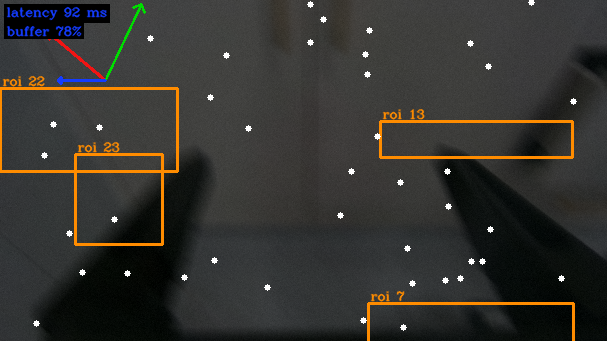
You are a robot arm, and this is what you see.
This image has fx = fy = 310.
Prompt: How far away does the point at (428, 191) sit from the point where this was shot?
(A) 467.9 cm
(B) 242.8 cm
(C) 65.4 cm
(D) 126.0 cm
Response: C

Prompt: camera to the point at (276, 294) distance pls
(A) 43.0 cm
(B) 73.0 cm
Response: B

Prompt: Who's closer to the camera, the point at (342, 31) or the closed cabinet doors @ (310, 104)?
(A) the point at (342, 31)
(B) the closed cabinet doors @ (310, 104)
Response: A

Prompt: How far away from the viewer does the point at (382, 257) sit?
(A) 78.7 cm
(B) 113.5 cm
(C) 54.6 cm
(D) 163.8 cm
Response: A

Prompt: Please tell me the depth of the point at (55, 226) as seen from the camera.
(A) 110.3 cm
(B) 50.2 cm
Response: B

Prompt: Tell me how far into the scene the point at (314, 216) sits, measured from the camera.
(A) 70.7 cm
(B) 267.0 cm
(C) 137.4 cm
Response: A

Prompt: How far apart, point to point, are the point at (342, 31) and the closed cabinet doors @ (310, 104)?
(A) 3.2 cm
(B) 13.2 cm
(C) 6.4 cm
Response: B

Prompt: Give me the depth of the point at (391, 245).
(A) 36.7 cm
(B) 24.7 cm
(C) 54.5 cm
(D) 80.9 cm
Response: D

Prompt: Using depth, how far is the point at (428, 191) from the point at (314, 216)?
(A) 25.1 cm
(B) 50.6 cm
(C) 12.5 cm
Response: A

